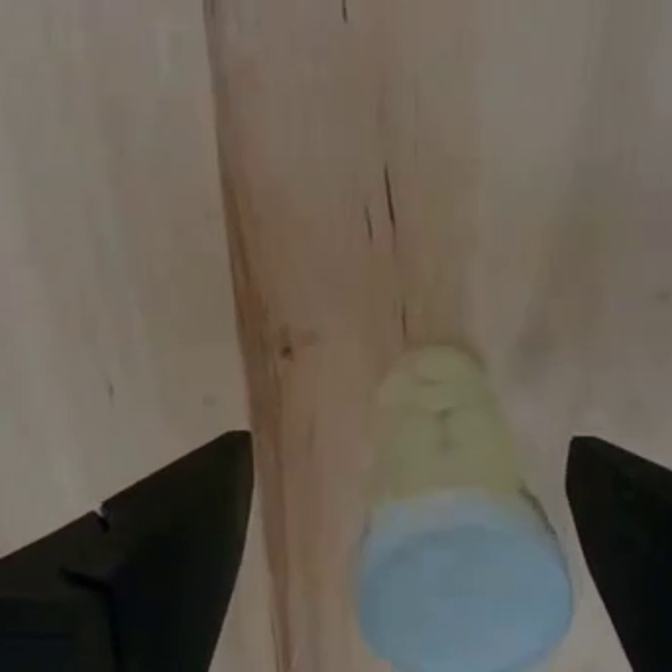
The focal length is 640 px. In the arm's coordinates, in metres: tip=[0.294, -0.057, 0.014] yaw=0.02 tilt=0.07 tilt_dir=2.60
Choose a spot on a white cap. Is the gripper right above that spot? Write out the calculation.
White cap: at (450, 531)
Where the gripper would land: (423, 470)
Error right in the picture ≈ 0.002 m
Error up in the picture ≈ 0.012 m (as if seen from straight overhead; perspective puts the point's pixel below the landing spot)
Picture right, in the arm's axes = (cos(yaw), sin(yaw)) = (cos(0.02), sin(0.02)) = (1.000, 0.020)
Picture up, in the arm's axes = (-sin(yaw), cos(yaw)) = (-0.020, 1.000)
Move = error right × picture right + error up × picture up = 0.002 × (1.000, 0.020) + 0.012 × (-0.020, 1.000) = (0.002, 0.012) m
New position = tip + move = (0.294, -0.057) + (0.002, 0.012) = (0.296, -0.045) m
Length of the move = √(0.002² + 0.012²) = 0.012 m
Lined up (within 0.02 m)? 0.012 < 0.02, so yes
